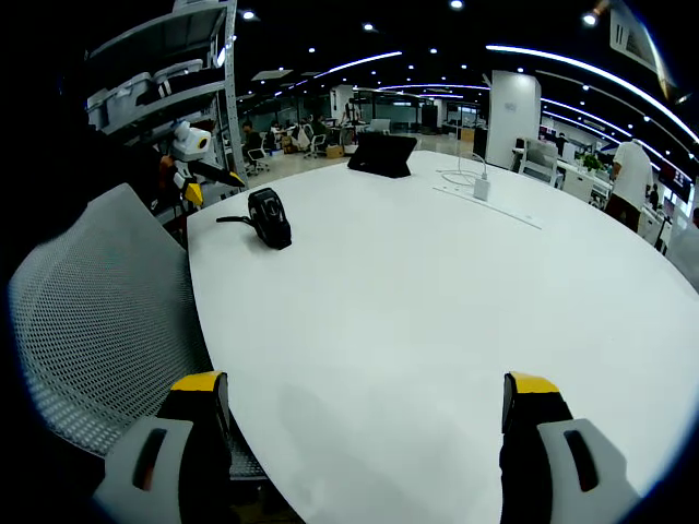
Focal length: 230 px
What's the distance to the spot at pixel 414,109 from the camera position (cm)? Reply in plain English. Along the camera's viewing axis, the spot at pixel 414,109 is 511.3 cm out.
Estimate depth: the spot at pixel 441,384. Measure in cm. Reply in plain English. The estimated depth of the spot at pixel 441,384 from the camera is 17.2 cm.
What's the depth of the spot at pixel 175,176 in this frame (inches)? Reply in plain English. The camera sees the spot at pixel 175,176 at a depth of 12.0 in.
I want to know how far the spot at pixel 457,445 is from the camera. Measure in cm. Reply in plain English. In camera coordinates, the spot at pixel 457,445 has a depth of 12.6 cm.
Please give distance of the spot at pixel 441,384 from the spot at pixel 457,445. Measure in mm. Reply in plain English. The 3D distance between the spot at pixel 441,384 and the spot at pixel 457,445 comes to 58 mm.
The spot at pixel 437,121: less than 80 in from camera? No.
